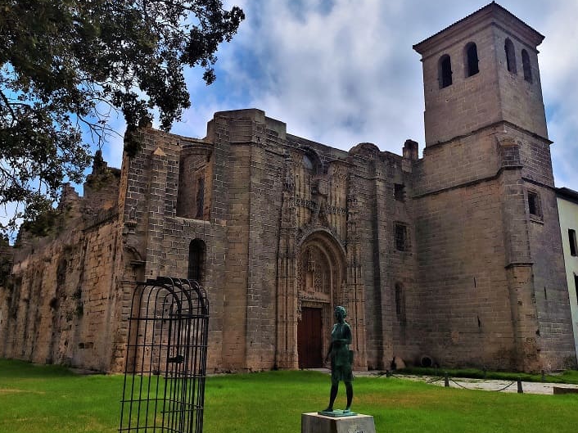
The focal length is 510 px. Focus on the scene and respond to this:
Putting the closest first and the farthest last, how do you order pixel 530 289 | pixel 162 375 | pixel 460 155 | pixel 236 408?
pixel 236 408
pixel 162 375
pixel 530 289
pixel 460 155

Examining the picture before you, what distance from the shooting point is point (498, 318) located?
74.4 ft

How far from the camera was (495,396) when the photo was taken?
13961 mm

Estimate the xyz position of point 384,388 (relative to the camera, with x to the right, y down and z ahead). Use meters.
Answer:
(2.90, 5.23, 15.74)

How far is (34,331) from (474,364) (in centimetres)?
2283

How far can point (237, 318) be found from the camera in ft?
64.6

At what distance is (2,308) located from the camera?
3582 cm

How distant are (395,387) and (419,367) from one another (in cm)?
874

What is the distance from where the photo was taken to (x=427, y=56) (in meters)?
29.1

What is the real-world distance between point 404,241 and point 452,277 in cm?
307

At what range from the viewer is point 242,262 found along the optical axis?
2026cm

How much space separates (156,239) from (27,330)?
1608 centimetres

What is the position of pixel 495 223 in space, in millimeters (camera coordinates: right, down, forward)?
(9462, 297, 23660)

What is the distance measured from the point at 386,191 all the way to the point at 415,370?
8745 mm

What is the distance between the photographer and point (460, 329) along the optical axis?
2431 cm

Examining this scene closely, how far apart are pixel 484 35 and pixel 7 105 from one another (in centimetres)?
2382

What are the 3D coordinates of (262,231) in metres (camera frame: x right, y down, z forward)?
(-1.09, 0.60, 21.01)

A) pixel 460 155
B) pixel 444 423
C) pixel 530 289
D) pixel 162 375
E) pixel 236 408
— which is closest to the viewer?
pixel 444 423

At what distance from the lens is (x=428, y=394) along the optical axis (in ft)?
47.1

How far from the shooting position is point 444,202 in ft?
86.1

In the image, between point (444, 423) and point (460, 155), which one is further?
point (460, 155)

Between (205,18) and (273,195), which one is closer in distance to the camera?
(205,18)

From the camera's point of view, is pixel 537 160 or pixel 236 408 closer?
pixel 236 408
